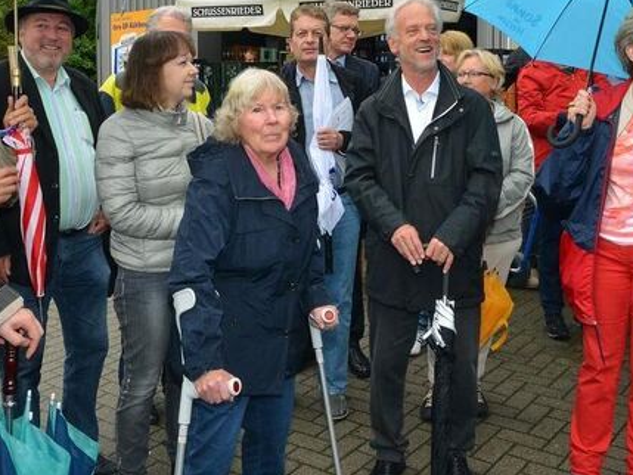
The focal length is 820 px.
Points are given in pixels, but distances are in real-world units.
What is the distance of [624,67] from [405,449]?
203 cm

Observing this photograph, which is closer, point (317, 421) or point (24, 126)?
point (24, 126)

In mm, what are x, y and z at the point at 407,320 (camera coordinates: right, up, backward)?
(421, -384, -3750)

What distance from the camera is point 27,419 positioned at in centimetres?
259

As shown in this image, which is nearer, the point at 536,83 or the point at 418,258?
the point at 418,258

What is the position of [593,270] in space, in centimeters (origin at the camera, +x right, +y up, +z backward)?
(119, -14, -347)

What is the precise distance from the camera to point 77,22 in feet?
13.0

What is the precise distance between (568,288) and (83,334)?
2.27m

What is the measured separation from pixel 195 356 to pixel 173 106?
4.16ft

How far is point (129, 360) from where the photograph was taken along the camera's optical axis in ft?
11.7

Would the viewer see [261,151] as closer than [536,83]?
Yes

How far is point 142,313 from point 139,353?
0.17 m

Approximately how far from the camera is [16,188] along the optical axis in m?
3.30

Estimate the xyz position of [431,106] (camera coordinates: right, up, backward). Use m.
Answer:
(0.52, 0.59, -3.68)

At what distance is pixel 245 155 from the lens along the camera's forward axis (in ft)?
9.73

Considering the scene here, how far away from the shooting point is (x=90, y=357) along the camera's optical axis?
3.99 m

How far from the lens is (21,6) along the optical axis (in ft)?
12.3

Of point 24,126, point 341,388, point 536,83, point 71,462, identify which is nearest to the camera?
point 71,462

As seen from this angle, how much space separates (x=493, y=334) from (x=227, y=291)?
1939 millimetres

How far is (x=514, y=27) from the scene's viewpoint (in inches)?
146

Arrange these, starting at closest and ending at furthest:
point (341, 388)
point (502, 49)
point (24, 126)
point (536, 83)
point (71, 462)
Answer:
point (71, 462), point (24, 126), point (341, 388), point (536, 83), point (502, 49)

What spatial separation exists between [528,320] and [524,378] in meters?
1.43

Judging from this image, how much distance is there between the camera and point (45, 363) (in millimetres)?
5922
